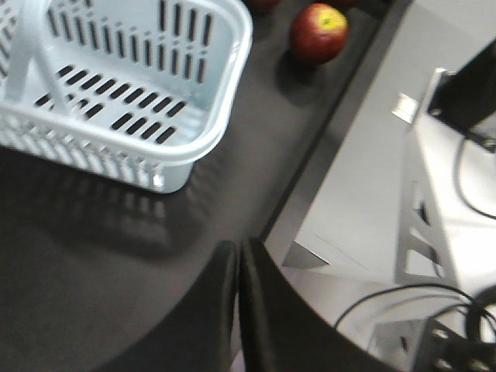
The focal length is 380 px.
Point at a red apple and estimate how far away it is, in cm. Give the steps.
Pixel: (319, 29)
Endpoints: (290, 34), (346, 34)
Size in pixels = 346 - 290 = 56 px
Real size: about 6.6 cm
Distance from the camera = focal length * real size / size in pixels = 380 * 6.6 / 56 = 44.8 cm
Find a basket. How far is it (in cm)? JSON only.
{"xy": [118, 88], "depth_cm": 43.2}
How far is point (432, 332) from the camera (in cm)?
42.9
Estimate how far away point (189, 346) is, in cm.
6.5
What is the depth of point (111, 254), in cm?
35.1
